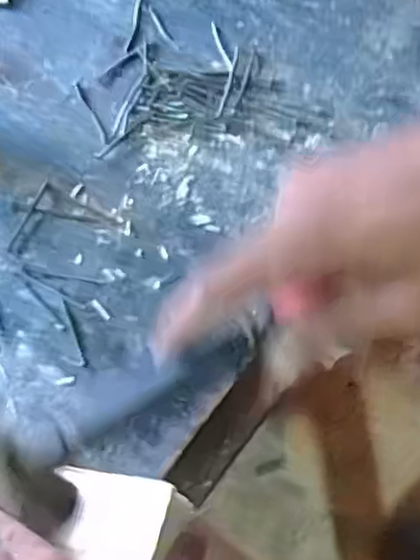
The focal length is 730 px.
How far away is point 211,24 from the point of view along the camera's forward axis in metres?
0.680

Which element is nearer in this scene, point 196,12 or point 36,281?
point 36,281

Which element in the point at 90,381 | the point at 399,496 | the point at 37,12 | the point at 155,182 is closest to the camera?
the point at 90,381

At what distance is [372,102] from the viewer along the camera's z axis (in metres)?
0.652

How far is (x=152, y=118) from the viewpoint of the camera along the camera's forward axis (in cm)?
64.4

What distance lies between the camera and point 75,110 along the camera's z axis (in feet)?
2.143

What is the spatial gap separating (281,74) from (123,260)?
0.745 ft

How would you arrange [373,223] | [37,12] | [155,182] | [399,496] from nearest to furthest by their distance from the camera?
[373,223]
[155,182]
[37,12]
[399,496]

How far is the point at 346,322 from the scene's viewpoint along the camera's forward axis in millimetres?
282

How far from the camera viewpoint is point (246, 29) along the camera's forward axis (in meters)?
0.678

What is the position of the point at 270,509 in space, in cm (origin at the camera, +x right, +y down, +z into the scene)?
(11.0, 41.6, 131.4)

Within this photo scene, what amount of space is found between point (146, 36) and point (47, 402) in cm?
34.6

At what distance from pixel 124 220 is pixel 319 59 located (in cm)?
23.6

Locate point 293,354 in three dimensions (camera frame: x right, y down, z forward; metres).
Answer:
(0.034, 0.030, 0.293)

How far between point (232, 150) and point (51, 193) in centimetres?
16.1

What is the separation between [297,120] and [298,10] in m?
0.120

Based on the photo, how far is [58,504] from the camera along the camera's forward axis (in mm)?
322

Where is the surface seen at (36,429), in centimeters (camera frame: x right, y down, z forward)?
(-13.2, 11.3, 55.7)

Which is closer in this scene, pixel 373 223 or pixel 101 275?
pixel 373 223

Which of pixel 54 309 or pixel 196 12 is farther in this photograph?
pixel 196 12

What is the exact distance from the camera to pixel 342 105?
25.66 inches

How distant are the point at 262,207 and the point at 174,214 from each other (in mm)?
75

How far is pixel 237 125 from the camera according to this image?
643 millimetres
